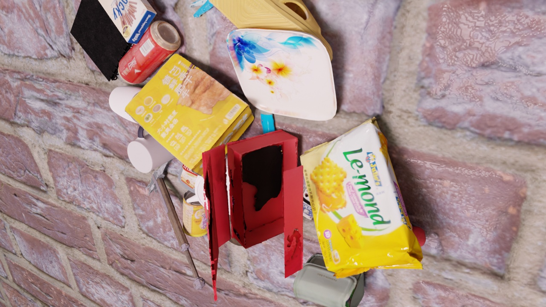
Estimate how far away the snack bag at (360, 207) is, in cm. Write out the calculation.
Edge pixels: (368, 119), (417, 269)
True size: about 26.4 cm
Apparent size = sqrt((417 - 368)^2 + (269 - 119)^2) = 158 px
Focal length: about 390 px
Distance from the camera = focal length * true size / apparent size = 390 * 26.4 / 158 = 65.2 cm
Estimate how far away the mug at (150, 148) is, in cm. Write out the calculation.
Edge pixels: (139, 126), (174, 158)
True size: about 10.9 cm
Apparent size = sqrt((174 - 139)^2 + (158 - 126)^2) = 47 px
Distance from the camera = focal length * true size / apparent size = 390 * 10.9 / 47 = 90.4 cm
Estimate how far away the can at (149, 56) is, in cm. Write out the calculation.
Edge pixels: (122, 78), (174, 27)
True size: about 15.5 cm
Apparent size = sqrt((174 - 122)^2 + (78 - 27)^2) = 73 px
Distance from the camera = focal length * true size / apparent size = 390 * 15.5 / 73 = 82.8 cm
